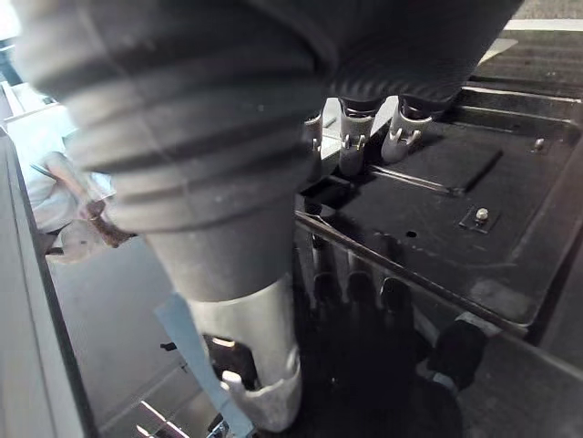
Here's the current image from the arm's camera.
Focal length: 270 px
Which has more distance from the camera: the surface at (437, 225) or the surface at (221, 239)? The surface at (437, 225).
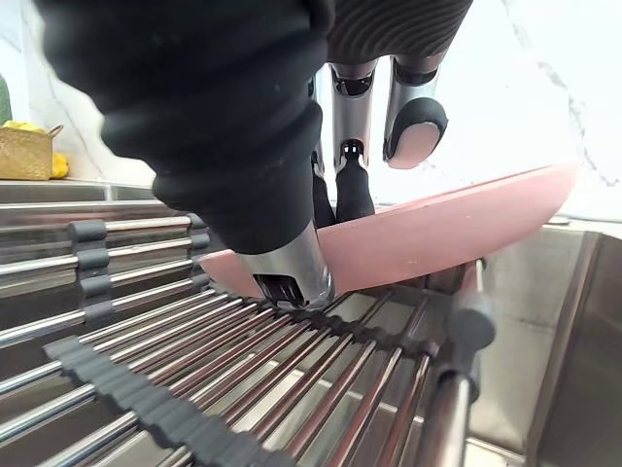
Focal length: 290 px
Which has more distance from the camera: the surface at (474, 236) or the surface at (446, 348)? The surface at (474, 236).
